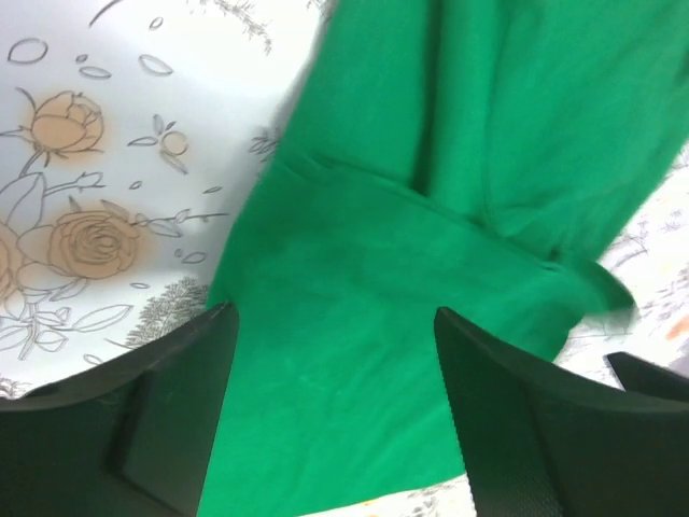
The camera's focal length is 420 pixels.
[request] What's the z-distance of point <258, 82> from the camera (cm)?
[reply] The camera is 13.7 centimetres from point <258, 82>.
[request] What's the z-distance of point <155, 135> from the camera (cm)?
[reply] The camera is 13.1 centimetres from point <155, 135>.
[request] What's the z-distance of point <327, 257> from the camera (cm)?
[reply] The camera is 17.2 centimetres from point <327, 257>.
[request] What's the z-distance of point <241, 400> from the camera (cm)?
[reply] The camera is 18.6 centimetres from point <241, 400>.
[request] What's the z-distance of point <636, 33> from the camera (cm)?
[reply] The camera is 19.9 centimetres from point <636, 33>.
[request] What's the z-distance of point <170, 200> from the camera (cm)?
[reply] The camera is 14.4 centimetres from point <170, 200>.
